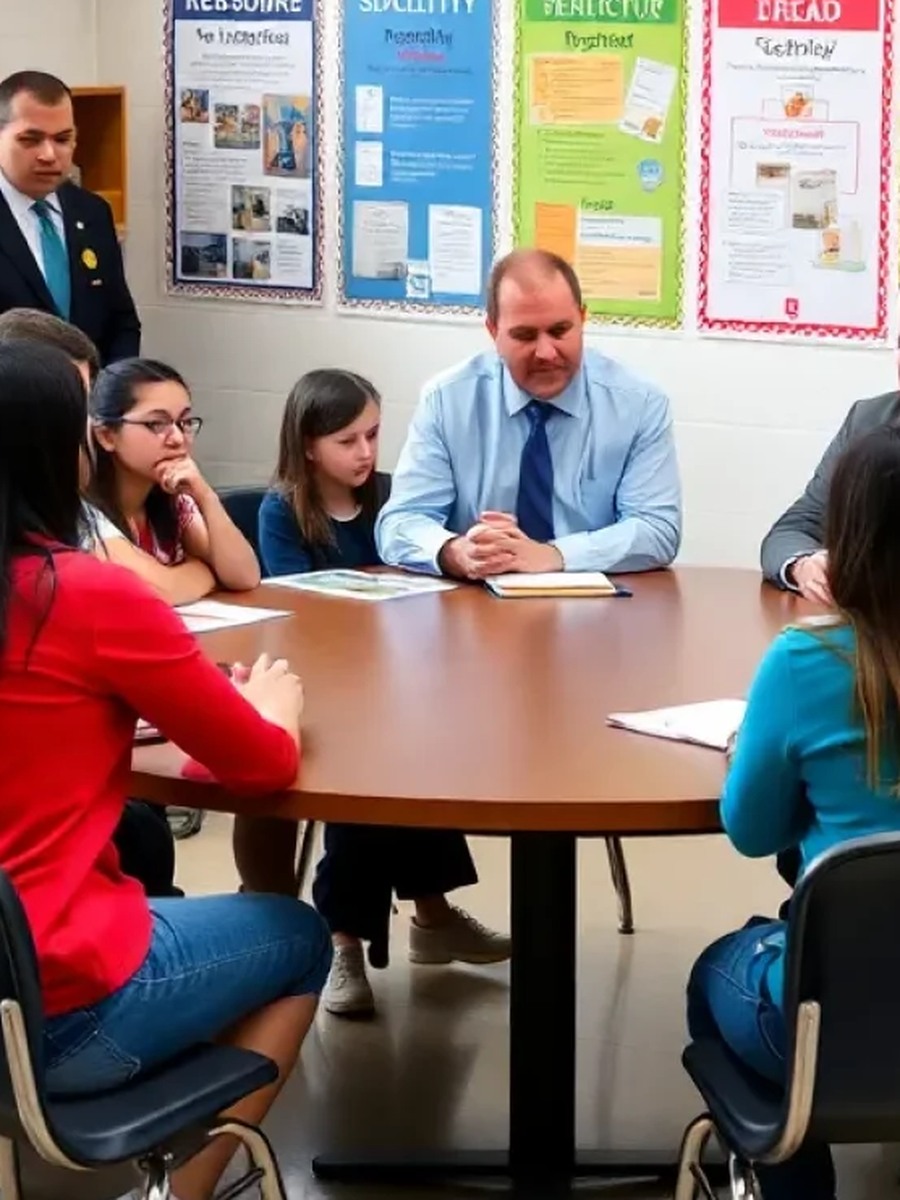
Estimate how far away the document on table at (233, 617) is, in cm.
403.1
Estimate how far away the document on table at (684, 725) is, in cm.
337.7
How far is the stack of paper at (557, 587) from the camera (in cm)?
437.1
